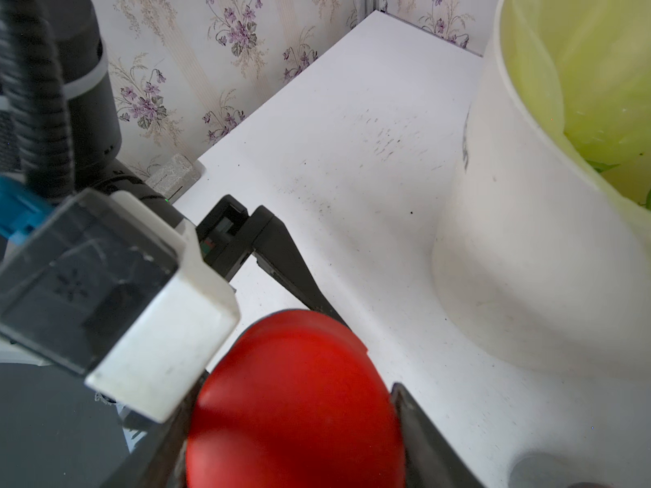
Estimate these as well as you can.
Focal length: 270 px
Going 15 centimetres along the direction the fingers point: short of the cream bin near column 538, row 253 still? Nope.
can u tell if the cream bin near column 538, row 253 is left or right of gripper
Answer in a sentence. For the cream bin near column 538, row 253, it's right.
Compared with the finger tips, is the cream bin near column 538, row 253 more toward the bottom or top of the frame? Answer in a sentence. The cream bin near column 538, row 253 is closer to the top edge than the finger tips.
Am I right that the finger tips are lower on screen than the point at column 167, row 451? Nope.
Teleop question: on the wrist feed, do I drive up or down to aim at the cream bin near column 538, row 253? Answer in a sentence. Move up in the image.
